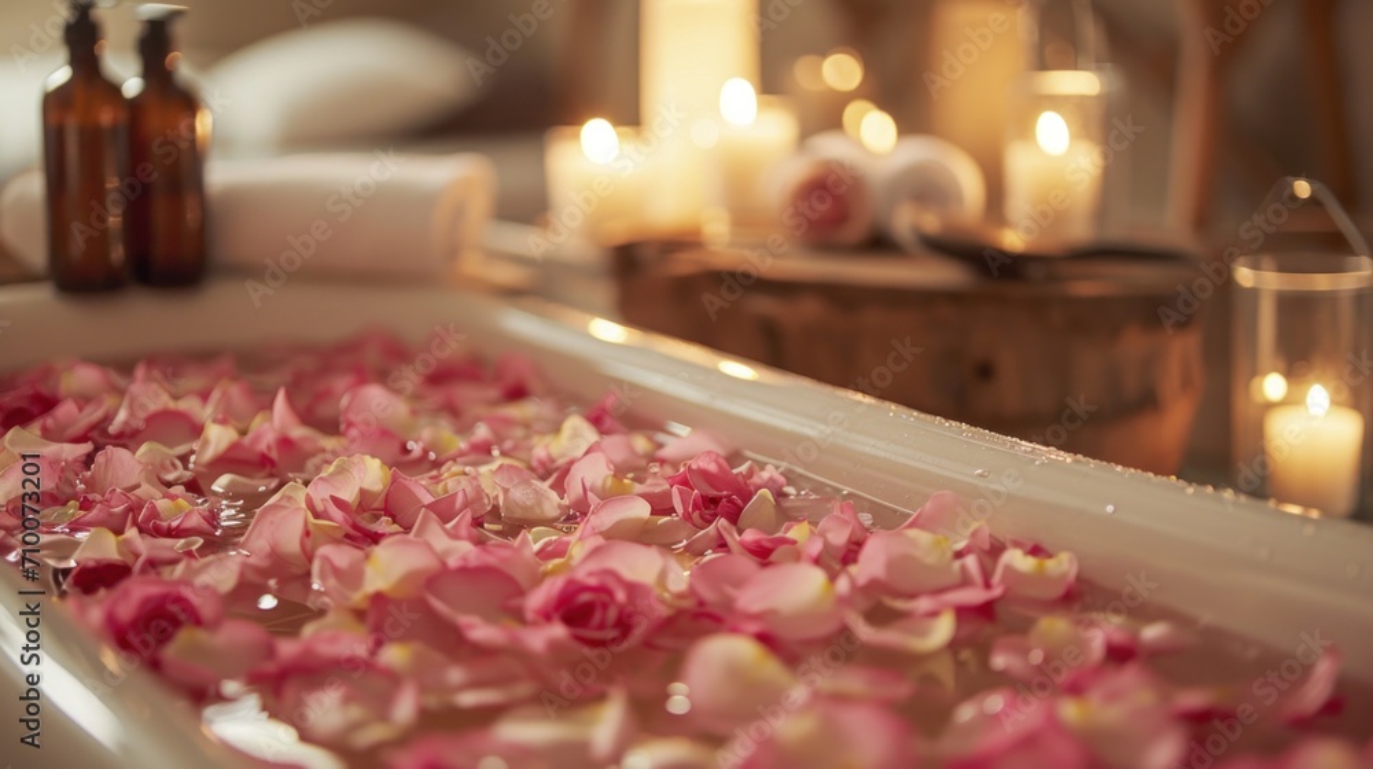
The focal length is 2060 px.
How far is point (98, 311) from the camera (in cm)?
122.8
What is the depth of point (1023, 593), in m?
0.865
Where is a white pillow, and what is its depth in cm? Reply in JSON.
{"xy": [335, 84], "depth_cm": 203.6}
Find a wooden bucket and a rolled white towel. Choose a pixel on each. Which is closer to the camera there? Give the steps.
Wooden bucket: at (959, 335), depth ≈ 130.2 cm
Rolled white towel: at (928, 183), depth ≈ 151.1 cm
Depths: 130.2 < 151.1
Closer: wooden bucket
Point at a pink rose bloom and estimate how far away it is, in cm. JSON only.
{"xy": [596, 607], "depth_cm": 83.5}
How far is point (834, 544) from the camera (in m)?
0.891
